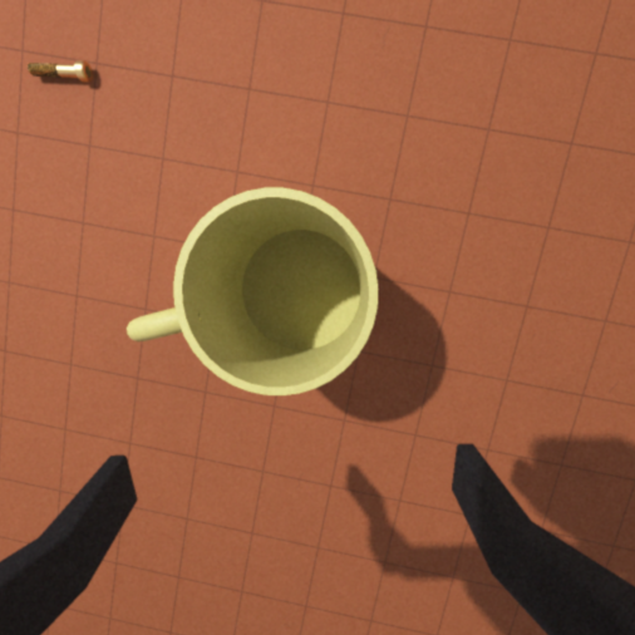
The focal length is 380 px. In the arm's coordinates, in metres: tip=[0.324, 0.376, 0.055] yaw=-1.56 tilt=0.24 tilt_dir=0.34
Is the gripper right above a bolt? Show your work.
Bolt: at (62, 70)
Spot straight below the gripper: (321, 372)
Error right in the picture ≈ -0.129 m
Error up in the picture ≈ 0.163 m
Picture right, in the arm's axes = (cos(yaw), sin(yaw)) = (cos(-1.56), sin(-1.56)) = (0.011, -1.000)
Picture up, in the arm's axes = (-sin(yaw), cos(yaw)) = (1.000, 0.011)
Move = error right × picture right + error up × picture up = -0.129 × (0.011, -1.000) + 0.163 × (1.000, 0.011) = (0.162, 0.131) m
New position = tip + move = (0.324, 0.376) + (0.162, 0.131) = (0.486, 0.507) m
Distance to move = √(0.162² + 0.131²) = 0.208 m
Lined up (within 0.02 m)? 0.208 ≥ 0.02, so no
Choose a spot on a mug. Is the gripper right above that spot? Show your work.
Mug: at (271, 293)
Spot straight below the gripper: (321, 372)
Error right in the picture ≈ -0.027 m
Error up in the picture ≈ 0.046 m
Picture right, in the arm's axes = (cos(yaw), sin(yaw)) = (cos(-1.56), sin(-1.56)) = (0.011, -1.000)
Picture up, in the arm's axes = (-sin(yaw), cos(yaw)) = (1.000, 0.011)
Move = error right × picture right + error up × picture up = -0.027 × (0.011, -1.000) + 0.046 × (1.000, 0.011) = (0.046, 0.028) m
New position = tip + move = (0.324, 0.376) + (0.046, 0.028) = (0.370, 0.404) m
Distance to move = √(0.046² + 0.028²) = 0.054 m
Lined up (within 0.02 m)? 0.054 ≥ 0.02, so no
